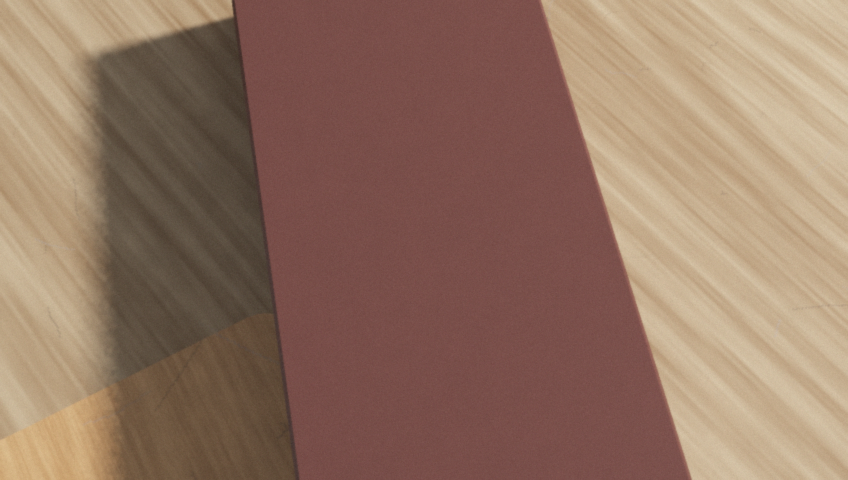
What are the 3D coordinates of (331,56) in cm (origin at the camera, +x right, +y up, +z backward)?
(-2.1, 4.1, -25.8)

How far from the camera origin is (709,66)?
0.971 feet

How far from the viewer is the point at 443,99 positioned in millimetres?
252

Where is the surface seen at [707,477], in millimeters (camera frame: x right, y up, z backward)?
(60, -50, -241)

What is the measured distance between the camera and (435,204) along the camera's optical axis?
9.38 inches

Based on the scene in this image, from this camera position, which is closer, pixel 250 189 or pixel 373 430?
pixel 373 430

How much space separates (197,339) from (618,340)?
9.6cm

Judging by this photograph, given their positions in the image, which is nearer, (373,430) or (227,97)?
(373,430)

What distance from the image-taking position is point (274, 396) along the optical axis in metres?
0.25

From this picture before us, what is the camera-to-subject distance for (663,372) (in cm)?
25.3

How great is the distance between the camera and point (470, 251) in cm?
23.3

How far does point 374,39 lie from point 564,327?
0.08 meters

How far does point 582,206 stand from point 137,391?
0.10 m

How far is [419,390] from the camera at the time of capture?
21.7cm

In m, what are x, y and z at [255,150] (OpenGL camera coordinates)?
(-0.036, 0.019, -0.246)

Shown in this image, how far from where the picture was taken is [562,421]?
214 mm

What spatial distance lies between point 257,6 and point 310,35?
0.61 inches

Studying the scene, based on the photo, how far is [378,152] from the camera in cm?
24.5

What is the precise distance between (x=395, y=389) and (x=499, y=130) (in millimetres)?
64

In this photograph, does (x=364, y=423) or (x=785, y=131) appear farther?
(x=785, y=131)
